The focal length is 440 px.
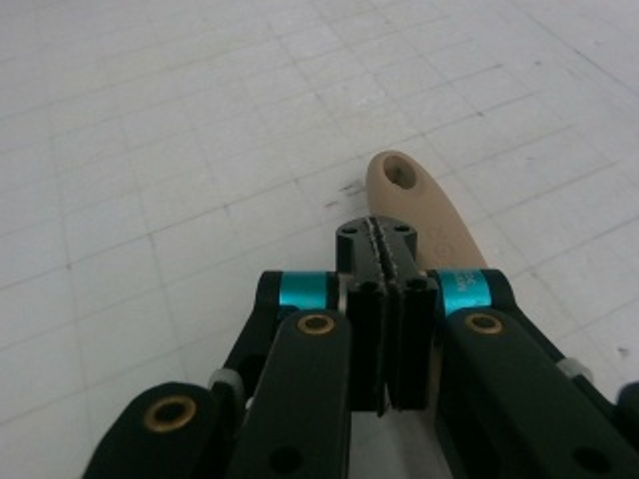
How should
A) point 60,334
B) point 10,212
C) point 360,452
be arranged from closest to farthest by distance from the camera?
point 360,452 < point 60,334 < point 10,212

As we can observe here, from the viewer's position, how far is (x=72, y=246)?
0.130 meters

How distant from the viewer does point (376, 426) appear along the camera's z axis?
0.095m

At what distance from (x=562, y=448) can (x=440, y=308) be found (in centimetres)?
3.0

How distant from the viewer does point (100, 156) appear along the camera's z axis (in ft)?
0.493

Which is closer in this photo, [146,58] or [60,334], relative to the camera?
[60,334]

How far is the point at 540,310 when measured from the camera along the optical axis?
0.110m

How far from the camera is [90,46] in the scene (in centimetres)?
18.9

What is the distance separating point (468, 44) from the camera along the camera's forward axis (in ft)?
0.572

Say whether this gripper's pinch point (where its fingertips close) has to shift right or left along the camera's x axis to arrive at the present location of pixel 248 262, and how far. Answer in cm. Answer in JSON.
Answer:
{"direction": "left", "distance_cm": 3.1}

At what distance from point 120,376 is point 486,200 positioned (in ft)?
0.366

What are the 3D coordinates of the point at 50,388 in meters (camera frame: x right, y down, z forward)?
(-0.065, 0.036, 0.107)

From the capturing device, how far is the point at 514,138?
0.144m

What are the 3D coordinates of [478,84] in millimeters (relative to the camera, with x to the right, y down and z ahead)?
(59, -58, 160)

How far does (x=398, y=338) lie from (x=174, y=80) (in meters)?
0.145

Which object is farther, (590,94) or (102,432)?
(590,94)

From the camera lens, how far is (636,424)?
0.047 meters

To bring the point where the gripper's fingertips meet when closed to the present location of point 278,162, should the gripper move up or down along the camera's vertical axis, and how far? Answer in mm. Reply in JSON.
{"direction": "up", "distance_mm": 32}

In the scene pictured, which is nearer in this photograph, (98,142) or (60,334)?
(60,334)

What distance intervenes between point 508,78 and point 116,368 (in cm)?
16.1

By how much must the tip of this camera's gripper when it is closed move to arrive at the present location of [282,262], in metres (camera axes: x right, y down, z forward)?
(-0.021, 0.000, 0.010)

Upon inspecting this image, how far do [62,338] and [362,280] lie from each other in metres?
0.086

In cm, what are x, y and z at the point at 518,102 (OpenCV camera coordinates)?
(7.1, -4.9, 15.3)

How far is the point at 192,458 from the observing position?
47 mm

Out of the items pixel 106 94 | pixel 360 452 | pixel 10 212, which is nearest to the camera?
pixel 360 452

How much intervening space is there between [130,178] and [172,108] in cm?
3.5

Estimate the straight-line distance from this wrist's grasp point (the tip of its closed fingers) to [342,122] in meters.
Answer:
0.062
